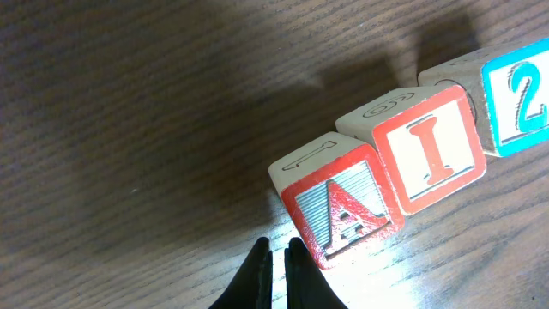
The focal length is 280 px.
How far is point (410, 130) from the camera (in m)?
0.078
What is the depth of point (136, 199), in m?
0.100
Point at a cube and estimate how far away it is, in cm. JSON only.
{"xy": [330, 180], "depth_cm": 7.7}
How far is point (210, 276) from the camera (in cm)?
11.0
